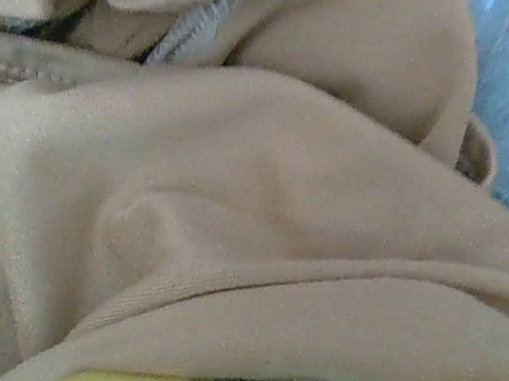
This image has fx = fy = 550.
From the tips of the fingers, how far forward along the approach axis is the t-shirt at <252, 217>? (Unit: mm)
Answer:
9 millimetres.
wrist view, how much up or down to line the jaws with the t-shirt at <252, 217>? (Unit: mm)
Answer:
24 millimetres up.
Give me the side offset to the t-shirt at <252, 217>, measured from the fingertips. (Unit: mm)
Answer:
6 millimetres left.
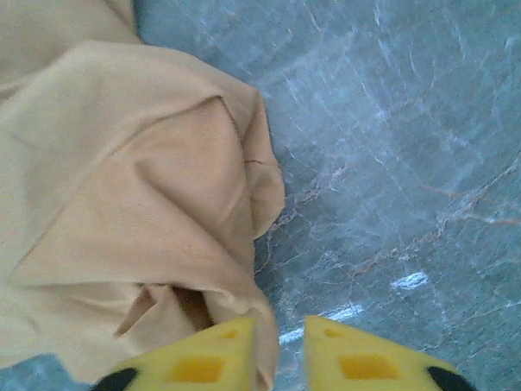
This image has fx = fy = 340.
From the tips of the fingers, how far forward along the approach axis is the t-shirt at <147, 198>? (Unit: mm)
Answer:
51 millimetres.
wrist view, how much up or down to line the jaws with the t-shirt at <147, 198>? (Unit: mm)
Answer:
17 millimetres up.
Give me the side offset to the t-shirt at <147, 198>, measured from the fingertips. (Unit: mm)
Answer:
52 millimetres left.
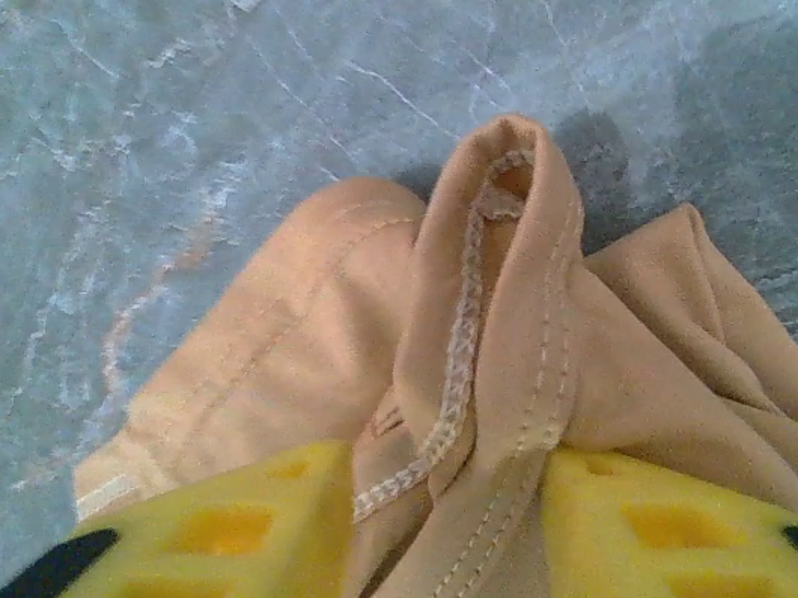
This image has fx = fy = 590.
From the tips of the fingers, how far forward along the approach axis is the inside-out t-shirt at <318, 324>? (Unit: mm)
Answer:
25 millimetres.
wrist view, how much up or down to line the jaws with the inside-out t-shirt at <318, 324>? (Unit: mm)
Answer:
10 millimetres up.
Give me the side offset to the inside-out t-shirt at <318, 324>, measured from the fingertips. (Unit: mm)
Answer:
24 millimetres left.
